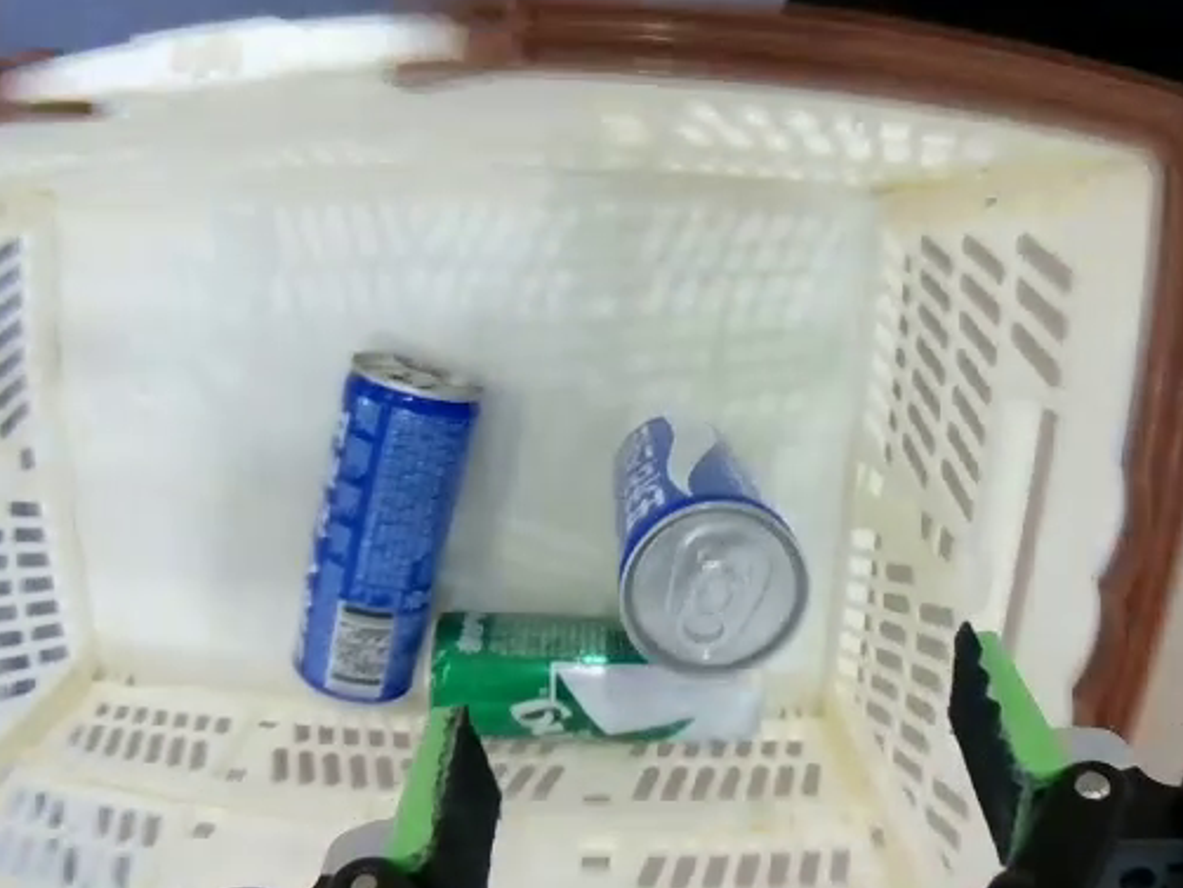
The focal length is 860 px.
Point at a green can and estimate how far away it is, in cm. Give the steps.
Location: (533, 674)
Edges: (433, 672), (760, 685)
Size in pixels = √((760 − 433)² + (685 − 672)²) = 327 px
Physical size ≈ 13.0 cm
Depth = focal length × physical size ÷ size in pixels = 860 × 13.0 ÷ 327 = 34.2 cm
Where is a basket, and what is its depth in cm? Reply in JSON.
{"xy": [896, 250], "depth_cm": 31.1}
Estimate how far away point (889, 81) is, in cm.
12.9
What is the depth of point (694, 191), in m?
0.320
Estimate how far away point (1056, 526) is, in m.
0.188
